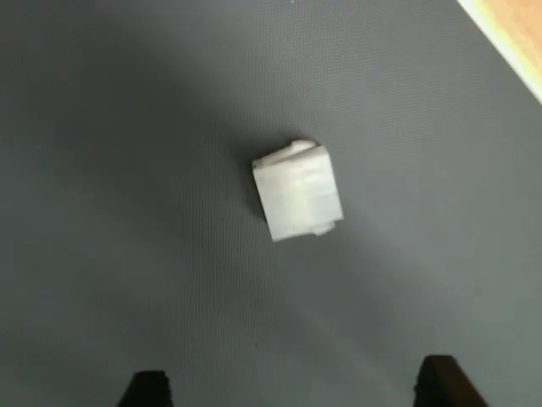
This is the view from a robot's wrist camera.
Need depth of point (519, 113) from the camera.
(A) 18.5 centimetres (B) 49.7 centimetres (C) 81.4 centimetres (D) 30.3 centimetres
A
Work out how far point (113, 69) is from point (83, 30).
1.5 centimetres
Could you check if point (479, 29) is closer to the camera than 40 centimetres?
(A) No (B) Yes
B
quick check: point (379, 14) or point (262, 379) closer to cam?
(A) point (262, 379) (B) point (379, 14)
B
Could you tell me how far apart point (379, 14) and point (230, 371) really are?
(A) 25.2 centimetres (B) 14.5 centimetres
B
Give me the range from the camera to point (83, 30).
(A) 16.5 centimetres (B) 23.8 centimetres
A
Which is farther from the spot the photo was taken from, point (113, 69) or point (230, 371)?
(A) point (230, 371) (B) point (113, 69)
A
